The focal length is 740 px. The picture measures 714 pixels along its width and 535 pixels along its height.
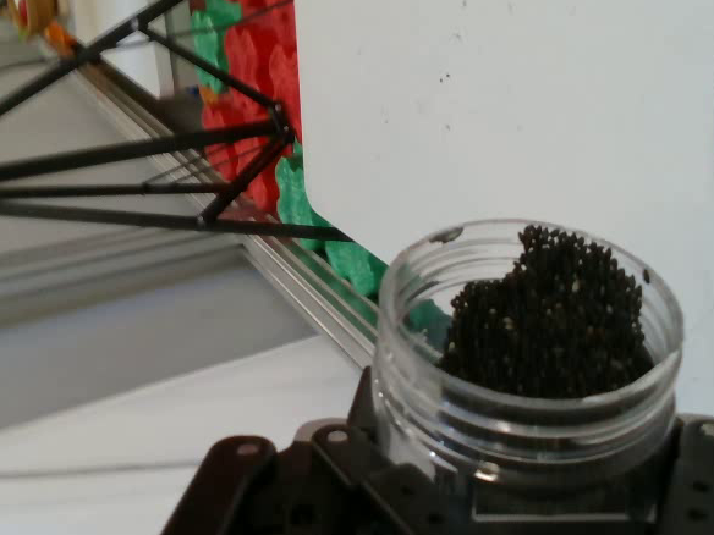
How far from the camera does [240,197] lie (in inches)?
47.71

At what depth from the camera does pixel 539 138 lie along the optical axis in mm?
495

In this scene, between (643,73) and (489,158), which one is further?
(489,158)

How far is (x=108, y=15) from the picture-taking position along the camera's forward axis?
1453mm

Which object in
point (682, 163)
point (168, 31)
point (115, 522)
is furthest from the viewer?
point (168, 31)

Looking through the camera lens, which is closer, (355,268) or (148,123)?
(355,268)

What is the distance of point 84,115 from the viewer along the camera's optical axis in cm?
187.2

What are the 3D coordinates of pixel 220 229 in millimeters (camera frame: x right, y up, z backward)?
(-151, 43, -820)

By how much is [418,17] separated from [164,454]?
50.8 cm

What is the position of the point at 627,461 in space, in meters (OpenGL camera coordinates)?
(0.048, -0.034, -0.133)

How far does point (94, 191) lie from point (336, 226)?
0.364 metres

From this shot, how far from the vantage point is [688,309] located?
425 mm

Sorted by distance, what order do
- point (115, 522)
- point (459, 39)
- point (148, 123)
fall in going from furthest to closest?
point (148, 123) → point (115, 522) → point (459, 39)

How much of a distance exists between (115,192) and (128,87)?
3.423ft

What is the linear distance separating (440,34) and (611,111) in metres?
0.172

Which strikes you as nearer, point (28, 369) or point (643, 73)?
point (643, 73)

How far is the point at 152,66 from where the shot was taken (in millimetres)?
1278

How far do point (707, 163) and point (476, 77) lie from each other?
192 mm

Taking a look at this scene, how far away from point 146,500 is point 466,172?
17.61 inches

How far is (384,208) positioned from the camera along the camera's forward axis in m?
0.699

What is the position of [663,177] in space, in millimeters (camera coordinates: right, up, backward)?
(171, 50, -419)

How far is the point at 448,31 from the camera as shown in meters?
0.551

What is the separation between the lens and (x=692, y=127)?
1.297 feet
